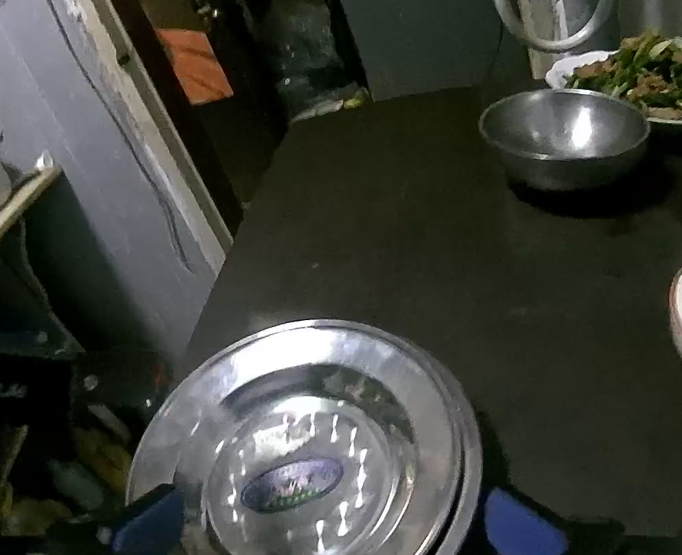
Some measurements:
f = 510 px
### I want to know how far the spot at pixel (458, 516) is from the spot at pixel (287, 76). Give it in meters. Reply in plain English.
Going straight from the spot at pixel (458, 516) to the spot at pixel (287, 76) covers 1.735 meters.

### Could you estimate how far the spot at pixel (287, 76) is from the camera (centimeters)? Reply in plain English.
The distance between the lens and the spot at pixel (287, 76) is 169.4 centimeters.

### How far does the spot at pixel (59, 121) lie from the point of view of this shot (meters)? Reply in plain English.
The z-distance from the camera to the spot at pixel (59, 121) is 0.910 meters.

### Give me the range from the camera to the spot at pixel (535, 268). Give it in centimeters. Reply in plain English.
The spot at pixel (535, 268) sits 30.4 centimeters from the camera.

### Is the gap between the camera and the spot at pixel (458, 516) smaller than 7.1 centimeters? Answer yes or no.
No

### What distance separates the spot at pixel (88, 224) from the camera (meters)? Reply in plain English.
The range from the camera to the spot at pixel (88, 224) is 1.079 meters.

